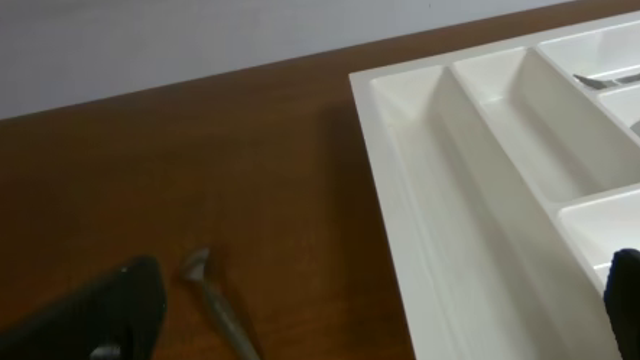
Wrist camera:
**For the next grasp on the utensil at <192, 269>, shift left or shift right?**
left

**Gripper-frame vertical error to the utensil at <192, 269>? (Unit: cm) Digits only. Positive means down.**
16.6

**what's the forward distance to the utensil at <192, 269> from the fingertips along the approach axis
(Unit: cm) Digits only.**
16.8

